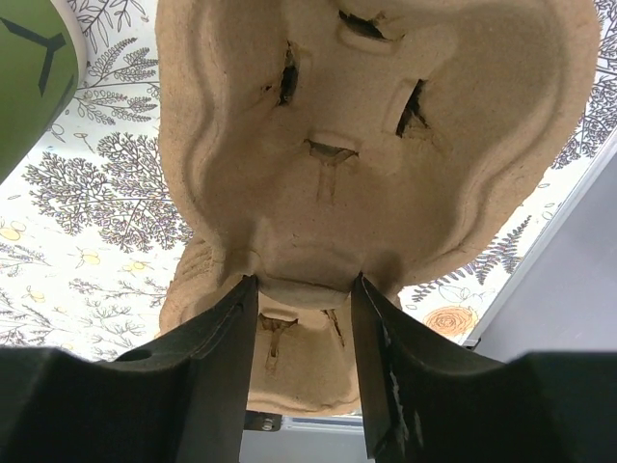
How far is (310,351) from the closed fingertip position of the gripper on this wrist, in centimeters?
5.4

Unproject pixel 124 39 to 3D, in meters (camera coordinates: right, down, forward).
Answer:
(-0.076, -0.082, 0.155)

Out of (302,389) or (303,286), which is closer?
(303,286)

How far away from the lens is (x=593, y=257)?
0.752 feet

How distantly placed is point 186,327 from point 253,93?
2.70 inches

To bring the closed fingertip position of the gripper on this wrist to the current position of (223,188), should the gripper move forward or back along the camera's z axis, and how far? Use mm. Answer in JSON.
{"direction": "back", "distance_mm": 27}

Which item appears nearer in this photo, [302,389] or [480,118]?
[480,118]

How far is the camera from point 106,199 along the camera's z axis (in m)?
0.212

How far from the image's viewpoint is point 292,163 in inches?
5.30

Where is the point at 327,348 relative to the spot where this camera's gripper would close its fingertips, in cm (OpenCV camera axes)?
(1.0, 3.5, 3.3)

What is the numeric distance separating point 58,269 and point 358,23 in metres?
0.246

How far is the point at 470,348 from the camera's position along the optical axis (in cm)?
34.7

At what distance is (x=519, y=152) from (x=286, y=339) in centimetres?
13.4

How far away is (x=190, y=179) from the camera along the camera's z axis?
0.361 ft

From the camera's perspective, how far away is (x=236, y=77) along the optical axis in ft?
0.327

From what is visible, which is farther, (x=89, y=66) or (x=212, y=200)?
(x=89, y=66)

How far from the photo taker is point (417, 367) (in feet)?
0.203

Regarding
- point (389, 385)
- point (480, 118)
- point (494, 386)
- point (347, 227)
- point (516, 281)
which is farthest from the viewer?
point (516, 281)

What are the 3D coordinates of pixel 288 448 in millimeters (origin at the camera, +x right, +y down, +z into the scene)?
(-25, 265, 469)

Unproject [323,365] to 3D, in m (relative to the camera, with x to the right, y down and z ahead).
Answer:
(0.007, 0.063, 0.184)

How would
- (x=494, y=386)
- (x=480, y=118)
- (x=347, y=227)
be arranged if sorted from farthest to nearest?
(x=347, y=227), (x=480, y=118), (x=494, y=386)

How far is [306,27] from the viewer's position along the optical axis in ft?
0.363

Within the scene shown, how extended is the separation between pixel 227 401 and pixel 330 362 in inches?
4.04

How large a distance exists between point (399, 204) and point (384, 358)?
0.227 ft

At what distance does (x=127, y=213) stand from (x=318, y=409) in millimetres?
151

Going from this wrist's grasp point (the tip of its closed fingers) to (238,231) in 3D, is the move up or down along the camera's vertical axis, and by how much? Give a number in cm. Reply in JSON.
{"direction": "up", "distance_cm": 2.0}

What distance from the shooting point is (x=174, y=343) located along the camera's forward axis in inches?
3.24
